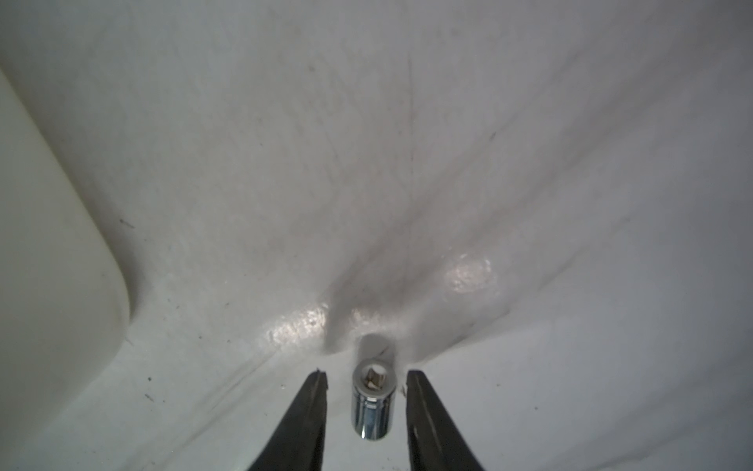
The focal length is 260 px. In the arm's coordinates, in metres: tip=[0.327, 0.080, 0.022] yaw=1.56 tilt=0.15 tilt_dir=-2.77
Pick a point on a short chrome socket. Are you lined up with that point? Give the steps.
Short chrome socket: pixel (372, 401)
Where the gripper would land: (368, 386)
Offset right in the image ≈ 0.001 m
Offset up in the image ≈ -0.002 m
Image right, in the arm's axes = (cos(yaw), sin(yaw)) = (cos(1.56), sin(1.56)) = (0.011, 1.000)
Image up, in the arm's axes = (-sin(yaw), cos(yaw)) = (-1.000, 0.011)
Move = offset right × image right + offset up × image up = 0.001 × (0.011, 1.000) + (-0.002) × (-1.000, 0.011) = (0.002, 0.001) m
Goal = tip + move = (0.327, 0.080) + (0.002, 0.001) = (0.329, 0.081) m
Length of the move = √(0.002² + 0.001²) = 0.002 m
Lined up (within 0.02 m)? 0.002 < 0.02, so yes
